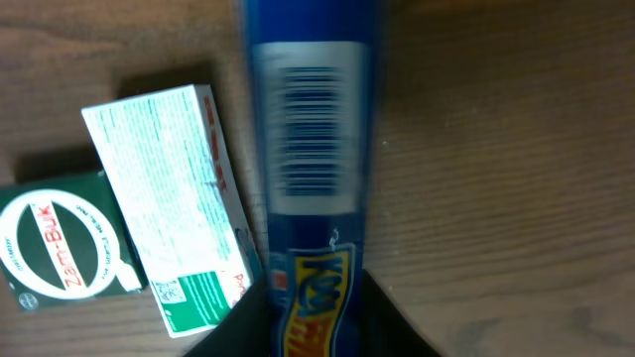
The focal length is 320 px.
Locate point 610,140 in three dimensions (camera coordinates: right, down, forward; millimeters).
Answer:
(160, -20, 172)

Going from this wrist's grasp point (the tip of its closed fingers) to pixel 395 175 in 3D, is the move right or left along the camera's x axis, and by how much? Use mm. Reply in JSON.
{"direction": "right", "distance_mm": 44}

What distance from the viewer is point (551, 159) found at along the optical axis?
0.571ft

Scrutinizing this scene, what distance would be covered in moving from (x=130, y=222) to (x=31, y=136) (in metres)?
0.074

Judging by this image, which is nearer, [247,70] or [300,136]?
[300,136]

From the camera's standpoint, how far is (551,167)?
17.5 centimetres

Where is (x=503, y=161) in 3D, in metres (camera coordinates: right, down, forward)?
(0.102, -0.009, 0.173)

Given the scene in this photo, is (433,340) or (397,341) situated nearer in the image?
(397,341)

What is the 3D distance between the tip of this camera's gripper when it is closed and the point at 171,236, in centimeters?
8.6

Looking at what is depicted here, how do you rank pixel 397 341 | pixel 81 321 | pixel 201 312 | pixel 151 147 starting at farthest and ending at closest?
pixel 81 321 > pixel 201 312 > pixel 151 147 > pixel 397 341

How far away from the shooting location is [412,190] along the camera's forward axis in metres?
0.176

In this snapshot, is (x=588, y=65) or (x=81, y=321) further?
(x=81, y=321)

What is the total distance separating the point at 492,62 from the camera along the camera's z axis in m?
0.161

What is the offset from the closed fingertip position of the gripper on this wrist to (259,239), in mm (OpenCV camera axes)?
(-30, 0, 85)

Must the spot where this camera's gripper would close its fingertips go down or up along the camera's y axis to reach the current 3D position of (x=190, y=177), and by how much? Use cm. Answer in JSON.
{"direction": "up", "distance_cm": 3.5}

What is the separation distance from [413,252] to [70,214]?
174 millimetres

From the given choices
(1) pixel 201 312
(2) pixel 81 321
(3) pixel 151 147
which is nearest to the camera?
(3) pixel 151 147

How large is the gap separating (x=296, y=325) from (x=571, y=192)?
0.611 feet

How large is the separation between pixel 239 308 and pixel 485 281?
17.1 cm

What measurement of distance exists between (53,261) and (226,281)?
0.083 m

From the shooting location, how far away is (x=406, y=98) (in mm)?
163

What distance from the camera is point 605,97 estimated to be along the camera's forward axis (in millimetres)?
167

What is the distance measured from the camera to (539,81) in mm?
164

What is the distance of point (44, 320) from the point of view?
18.8 cm

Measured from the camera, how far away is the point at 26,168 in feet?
0.543

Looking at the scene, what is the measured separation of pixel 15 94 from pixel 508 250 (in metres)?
0.275

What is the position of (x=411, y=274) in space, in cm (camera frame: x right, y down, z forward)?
(5.7, 5.7, 18.8)
